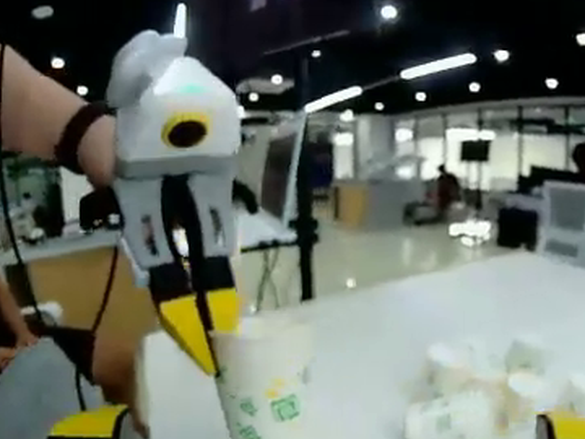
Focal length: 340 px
Of the two, the surface at <506, 150> and the surface at <160, 116>, the farther is the surface at <506, 150>.
The distance between the camera and the surface at <439, 60> comes out to 4131 mm.
The 3D distance between the surface at <439, 60> and the surface at <147, 205> comes to 4967 mm.
